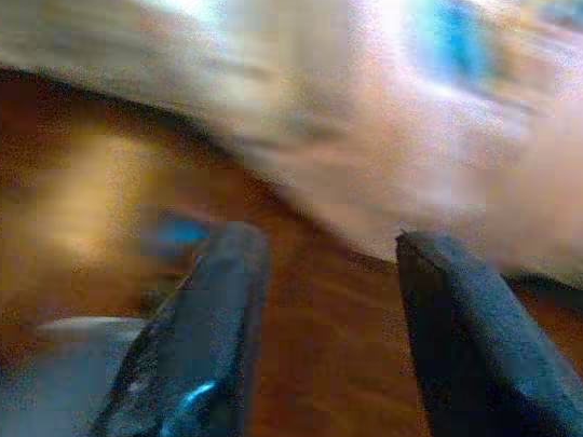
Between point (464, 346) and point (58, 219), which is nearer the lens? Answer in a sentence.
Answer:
In the depth comparison of point (58, 219) and point (464, 346), the closer one is point (464, 346).
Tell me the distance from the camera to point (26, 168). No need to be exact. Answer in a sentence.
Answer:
The distance between the camera and point (26, 168) comes out to 925 mm.
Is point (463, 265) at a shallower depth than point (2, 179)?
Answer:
Yes
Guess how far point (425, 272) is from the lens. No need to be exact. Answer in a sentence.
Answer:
The depth at point (425, 272) is 79 mm.
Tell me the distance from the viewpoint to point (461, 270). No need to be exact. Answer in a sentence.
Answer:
As far as I can tell, point (461, 270) is 72 mm from the camera.
